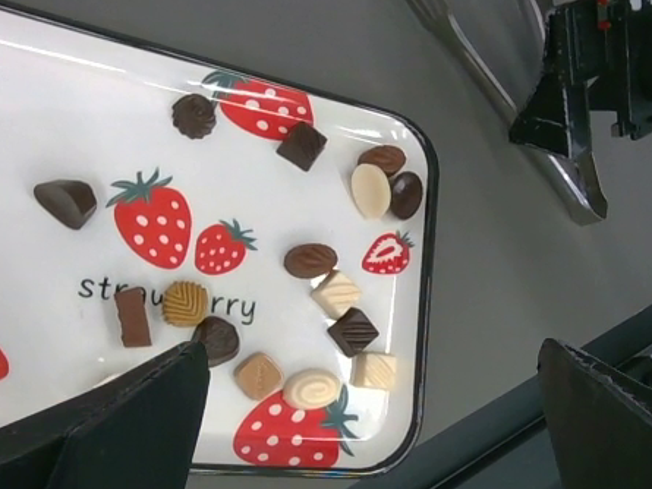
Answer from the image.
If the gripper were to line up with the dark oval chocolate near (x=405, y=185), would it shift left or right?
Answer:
Right
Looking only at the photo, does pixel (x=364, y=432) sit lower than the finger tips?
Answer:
Yes
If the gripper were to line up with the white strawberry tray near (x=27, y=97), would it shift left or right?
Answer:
Left
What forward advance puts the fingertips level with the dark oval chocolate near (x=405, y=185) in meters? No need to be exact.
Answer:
0.24 m
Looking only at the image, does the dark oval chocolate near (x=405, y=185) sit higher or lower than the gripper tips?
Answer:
Higher
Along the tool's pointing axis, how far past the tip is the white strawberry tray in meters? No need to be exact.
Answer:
0.22 m
